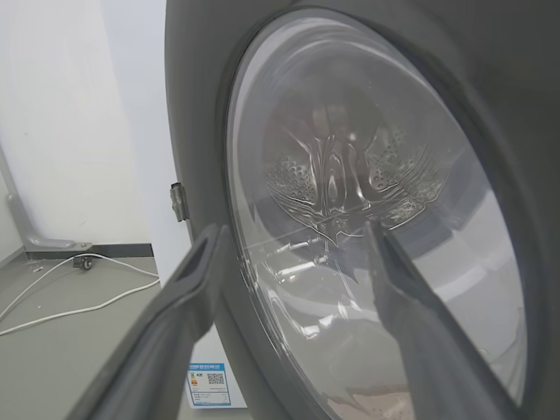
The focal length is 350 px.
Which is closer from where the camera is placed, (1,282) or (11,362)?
(11,362)

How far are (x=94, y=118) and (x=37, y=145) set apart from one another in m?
0.206

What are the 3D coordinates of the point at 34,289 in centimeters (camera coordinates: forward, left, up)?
(108.2, 74.8, -24.4)

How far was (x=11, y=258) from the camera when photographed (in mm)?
1132

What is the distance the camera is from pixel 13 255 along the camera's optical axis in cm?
114.1

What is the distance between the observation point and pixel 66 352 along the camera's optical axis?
0.845m

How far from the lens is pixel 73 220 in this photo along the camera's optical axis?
1.159 meters

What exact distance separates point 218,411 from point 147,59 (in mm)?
623

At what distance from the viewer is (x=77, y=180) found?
3.602ft

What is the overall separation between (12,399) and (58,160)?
0.653m

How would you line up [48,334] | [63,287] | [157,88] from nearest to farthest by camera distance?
[157,88]
[48,334]
[63,287]

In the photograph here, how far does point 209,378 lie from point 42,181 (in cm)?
87.8

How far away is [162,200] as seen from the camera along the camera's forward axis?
0.462 m

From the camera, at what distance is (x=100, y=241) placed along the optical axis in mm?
1190

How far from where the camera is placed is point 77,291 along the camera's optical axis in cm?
106.6

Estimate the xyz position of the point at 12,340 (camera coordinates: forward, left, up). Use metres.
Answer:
(0.892, 0.679, -0.332)

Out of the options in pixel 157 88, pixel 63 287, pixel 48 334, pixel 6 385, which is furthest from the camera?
pixel 63 287

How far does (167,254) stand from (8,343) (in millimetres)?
704

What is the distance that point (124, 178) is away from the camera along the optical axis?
3.559 feet

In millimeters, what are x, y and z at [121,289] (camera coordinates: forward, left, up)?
(1064, 477, -238)

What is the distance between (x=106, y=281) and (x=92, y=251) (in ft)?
0.504

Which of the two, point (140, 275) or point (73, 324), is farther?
point (140, 275)

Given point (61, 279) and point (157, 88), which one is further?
point (61, 279)
